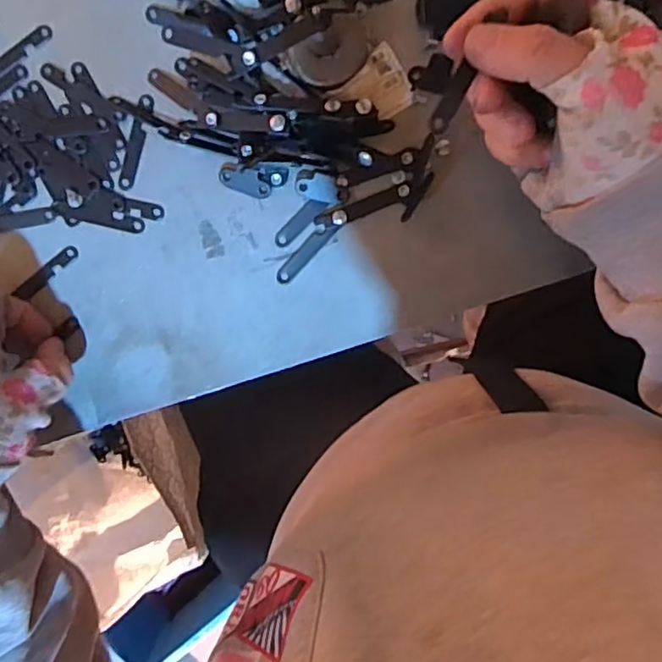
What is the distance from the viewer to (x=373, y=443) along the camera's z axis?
43.7 centimetres

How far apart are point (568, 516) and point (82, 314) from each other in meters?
0.28

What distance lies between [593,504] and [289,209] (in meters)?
0.21

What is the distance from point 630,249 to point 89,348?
287mm

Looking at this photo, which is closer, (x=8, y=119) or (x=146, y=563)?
(x=8, y=119)

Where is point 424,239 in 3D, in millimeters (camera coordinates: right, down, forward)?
(51, -50, 344)

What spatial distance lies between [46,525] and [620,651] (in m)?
0.58

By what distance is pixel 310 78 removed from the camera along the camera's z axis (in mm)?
320

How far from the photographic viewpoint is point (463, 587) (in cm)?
27.1

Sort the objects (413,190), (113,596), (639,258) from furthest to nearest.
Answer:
(113,596), (413,190), (639,258)

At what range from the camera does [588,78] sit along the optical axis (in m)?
0.23

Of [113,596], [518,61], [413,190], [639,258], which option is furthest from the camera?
[113,596]

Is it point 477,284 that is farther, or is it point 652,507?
point 477,284

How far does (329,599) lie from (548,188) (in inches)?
8.22

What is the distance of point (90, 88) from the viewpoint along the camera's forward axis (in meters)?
0.34

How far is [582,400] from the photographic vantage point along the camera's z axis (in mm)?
439

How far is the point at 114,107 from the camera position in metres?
0.34

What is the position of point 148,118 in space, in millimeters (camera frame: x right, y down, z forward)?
(-100, -116, 343)

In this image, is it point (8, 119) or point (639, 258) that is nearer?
point (639, 258)

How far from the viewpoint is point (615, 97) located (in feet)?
0.75

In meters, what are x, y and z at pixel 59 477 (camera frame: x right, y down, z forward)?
(-0.312, 0.168, 0.720)

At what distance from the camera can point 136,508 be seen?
2.426ft

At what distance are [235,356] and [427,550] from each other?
0.15 m
